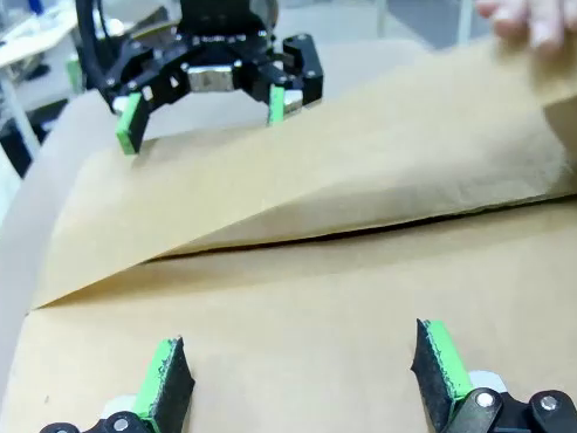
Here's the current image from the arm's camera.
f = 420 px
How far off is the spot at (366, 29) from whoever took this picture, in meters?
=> 2.943m
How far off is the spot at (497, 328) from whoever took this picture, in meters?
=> 0.146m
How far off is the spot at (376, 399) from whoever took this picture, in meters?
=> 0.133m
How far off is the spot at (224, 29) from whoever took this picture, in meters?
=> 0.299m
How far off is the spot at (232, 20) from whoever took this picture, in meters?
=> 0.291m
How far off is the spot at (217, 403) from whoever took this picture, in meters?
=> 0.139m
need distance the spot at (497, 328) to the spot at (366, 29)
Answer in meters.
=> 3.181m
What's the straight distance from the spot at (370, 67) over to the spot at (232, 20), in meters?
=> 0.352m
